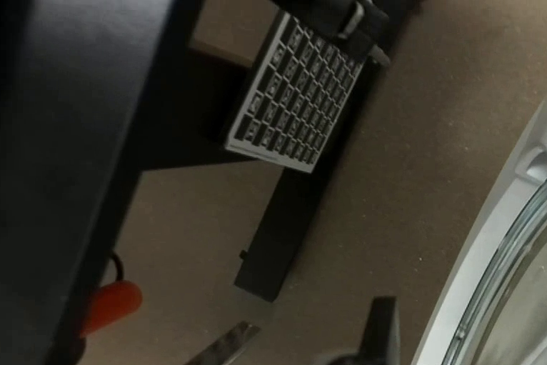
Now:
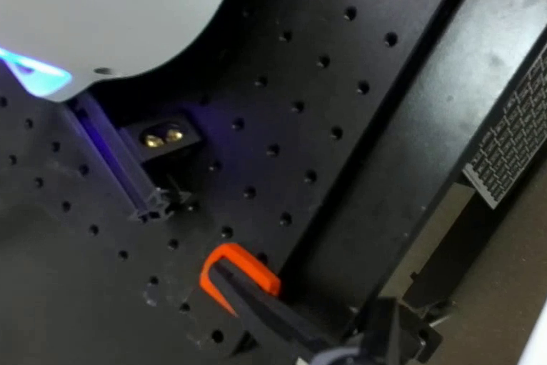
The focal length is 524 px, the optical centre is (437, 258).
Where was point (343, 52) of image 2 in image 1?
out of view
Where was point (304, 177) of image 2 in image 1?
out of view
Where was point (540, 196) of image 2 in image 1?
[369, 143]
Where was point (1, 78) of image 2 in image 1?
out of view
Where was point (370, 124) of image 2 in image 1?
out of view
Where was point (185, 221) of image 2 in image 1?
out of view
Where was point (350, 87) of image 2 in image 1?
out of view
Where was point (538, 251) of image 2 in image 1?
[377, 205]
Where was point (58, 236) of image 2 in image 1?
out of view
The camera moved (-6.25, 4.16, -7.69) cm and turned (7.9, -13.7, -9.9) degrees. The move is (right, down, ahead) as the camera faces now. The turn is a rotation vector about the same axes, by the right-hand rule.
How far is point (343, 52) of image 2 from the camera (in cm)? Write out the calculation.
Match in image 1: out of view, so can't triangulate
Estimated depth: about 23.8 cm
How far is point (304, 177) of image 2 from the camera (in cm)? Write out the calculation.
Match in image 1: out of view, so can't triangulate
Estimated depth: about 24.5 cm
